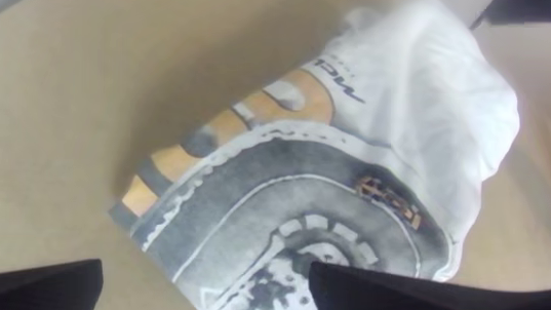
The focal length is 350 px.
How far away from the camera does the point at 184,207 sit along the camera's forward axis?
15.6cm

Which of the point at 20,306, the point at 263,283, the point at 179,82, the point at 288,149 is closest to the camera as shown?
the point at 20,306

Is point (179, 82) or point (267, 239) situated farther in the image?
point (179, 82)

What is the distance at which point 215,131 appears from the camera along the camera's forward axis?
0.17m

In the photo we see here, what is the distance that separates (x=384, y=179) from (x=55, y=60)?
0.23 meters

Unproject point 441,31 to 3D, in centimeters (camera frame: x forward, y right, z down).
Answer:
(27.7, 15.1, -10.9)

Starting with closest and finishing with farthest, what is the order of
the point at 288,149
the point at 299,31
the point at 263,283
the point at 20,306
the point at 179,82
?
the point at 20,306 → the point at 263,283 → the point at 288,149 → the point at 179,82 → the point at 299,31

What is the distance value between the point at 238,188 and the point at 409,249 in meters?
0.09

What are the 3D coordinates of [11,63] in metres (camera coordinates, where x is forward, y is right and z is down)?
(0.201, -0.188, -0.073)

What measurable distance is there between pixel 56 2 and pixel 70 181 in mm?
175

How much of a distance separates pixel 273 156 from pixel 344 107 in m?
0.06

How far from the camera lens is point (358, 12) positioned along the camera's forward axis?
0.31 metres

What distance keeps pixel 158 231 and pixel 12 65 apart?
177 millimetres

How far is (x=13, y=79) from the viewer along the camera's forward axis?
19.6cm

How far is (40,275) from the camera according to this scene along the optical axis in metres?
0.06

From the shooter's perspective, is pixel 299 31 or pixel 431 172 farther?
pixel 299 31

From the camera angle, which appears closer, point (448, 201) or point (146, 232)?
point (146, 232)

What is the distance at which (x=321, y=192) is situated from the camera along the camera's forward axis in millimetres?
170

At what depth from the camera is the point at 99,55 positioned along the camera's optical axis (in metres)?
0.23

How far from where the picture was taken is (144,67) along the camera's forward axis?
23.8 centimetres

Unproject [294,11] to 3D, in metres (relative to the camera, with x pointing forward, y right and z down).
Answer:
(0.333, 0.024, -0.142)

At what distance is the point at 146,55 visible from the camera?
0.24m

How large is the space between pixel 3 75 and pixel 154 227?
170mm
